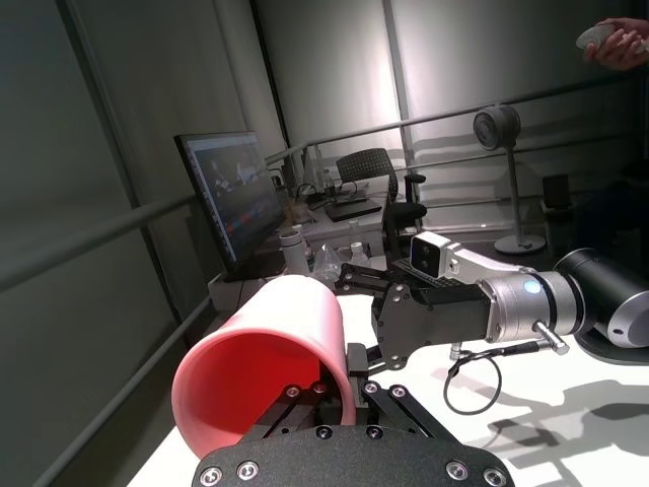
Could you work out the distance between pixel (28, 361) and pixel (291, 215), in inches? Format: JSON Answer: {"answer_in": 47.6}
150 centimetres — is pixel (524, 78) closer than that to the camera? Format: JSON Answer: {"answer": false}
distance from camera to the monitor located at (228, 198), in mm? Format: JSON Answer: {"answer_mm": 1158}
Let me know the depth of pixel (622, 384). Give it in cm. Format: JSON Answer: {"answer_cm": 42.8}
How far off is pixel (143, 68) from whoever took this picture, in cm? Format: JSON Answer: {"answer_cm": 156.9}
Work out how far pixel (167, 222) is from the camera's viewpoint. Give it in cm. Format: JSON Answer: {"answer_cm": 151.6}
